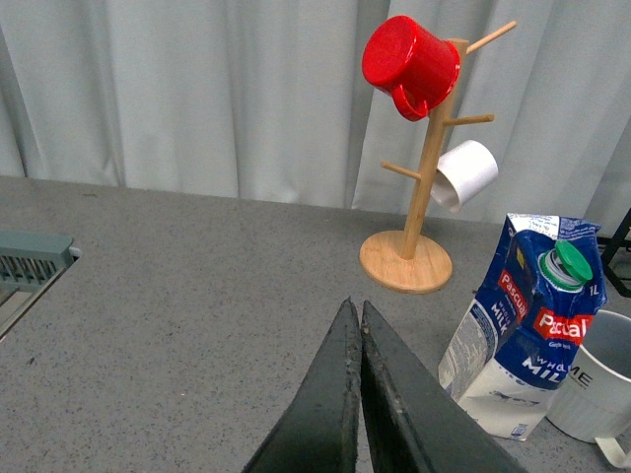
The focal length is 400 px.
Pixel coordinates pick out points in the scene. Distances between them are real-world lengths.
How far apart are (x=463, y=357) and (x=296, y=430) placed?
1.143 ft

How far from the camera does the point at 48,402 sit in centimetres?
35.8

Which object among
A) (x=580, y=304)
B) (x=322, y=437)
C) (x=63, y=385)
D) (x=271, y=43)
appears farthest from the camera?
(x=271, y=43)

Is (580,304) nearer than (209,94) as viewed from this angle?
Yes

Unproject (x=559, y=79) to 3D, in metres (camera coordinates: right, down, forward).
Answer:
(0.336, -0.225, 0.536)

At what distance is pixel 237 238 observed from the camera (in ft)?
1.932

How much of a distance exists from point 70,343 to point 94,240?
195 mm

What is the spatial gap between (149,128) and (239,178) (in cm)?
16.3

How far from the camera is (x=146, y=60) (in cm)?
57.3

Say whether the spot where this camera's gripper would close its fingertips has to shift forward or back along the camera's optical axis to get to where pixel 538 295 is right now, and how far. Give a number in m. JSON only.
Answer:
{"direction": "forward", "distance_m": 0.154}

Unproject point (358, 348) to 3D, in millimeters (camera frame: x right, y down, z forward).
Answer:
(9, 22, 81)

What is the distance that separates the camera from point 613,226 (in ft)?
2.198

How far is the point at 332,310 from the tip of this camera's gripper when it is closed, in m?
0.383

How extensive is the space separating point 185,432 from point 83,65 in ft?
1.824

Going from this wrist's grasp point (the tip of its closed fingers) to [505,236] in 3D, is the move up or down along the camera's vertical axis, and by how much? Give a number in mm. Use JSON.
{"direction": "up", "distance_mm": 27}

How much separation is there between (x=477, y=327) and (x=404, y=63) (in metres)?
0.244

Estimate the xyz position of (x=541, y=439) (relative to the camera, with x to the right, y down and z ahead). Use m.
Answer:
(0.210, 0.183, 0.362)

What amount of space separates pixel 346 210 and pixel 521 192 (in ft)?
0.941

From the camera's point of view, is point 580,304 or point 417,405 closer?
point 417,405

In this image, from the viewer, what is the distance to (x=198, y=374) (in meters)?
0.392

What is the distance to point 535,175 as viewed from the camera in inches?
24.37

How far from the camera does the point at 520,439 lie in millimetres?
357

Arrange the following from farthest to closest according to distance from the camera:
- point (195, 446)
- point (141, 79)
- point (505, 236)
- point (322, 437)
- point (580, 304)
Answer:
point (141, 79) → point (195, 446) → point (505, 236) → point (580, 304) → point (322, 437)

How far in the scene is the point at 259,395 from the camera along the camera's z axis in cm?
37.8

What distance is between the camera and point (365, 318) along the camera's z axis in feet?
0.300

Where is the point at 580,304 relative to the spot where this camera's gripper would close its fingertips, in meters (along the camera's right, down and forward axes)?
(0.164, 0.019, 0.152)

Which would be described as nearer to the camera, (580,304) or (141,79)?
(580,304)
